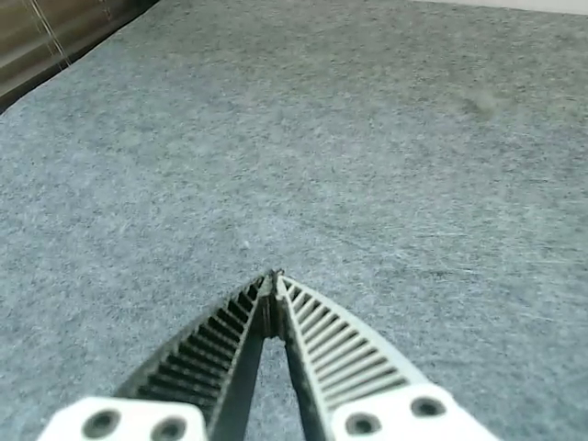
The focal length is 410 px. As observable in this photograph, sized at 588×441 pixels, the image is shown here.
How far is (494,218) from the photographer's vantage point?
239mm

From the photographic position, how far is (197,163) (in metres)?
0.317

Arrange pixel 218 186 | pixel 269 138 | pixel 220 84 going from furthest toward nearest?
pixel 220 84 → pixel 269 138 → pixel 218 186

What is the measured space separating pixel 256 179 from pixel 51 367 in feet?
0.542

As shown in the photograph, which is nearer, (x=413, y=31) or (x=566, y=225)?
(x=566, y=225)

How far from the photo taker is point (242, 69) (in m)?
0.402

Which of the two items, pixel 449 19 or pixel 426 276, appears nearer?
pixel 426 276

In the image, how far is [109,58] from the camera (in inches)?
18.36

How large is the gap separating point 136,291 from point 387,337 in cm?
14.5

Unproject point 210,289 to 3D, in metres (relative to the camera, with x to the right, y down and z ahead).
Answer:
(-0.048, 0.040, 0.238)

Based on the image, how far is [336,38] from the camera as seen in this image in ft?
1.348

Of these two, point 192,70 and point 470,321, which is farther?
point 192,70

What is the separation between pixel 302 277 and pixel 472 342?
91mm

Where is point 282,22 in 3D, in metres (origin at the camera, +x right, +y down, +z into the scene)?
(-0.012, -0.216, 0.454)

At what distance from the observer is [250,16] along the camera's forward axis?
18.81 inches

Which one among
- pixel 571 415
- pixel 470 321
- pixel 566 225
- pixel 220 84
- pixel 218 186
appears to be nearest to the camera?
pixel 571 415

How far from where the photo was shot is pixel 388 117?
0.316 meters

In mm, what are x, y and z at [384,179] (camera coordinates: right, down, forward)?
(60, -27, 274)

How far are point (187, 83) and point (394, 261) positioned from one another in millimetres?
278

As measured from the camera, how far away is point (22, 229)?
0.296m

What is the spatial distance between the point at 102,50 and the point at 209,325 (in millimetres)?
484

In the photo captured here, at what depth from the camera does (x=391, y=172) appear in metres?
0.277

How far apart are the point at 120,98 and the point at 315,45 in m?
0.196
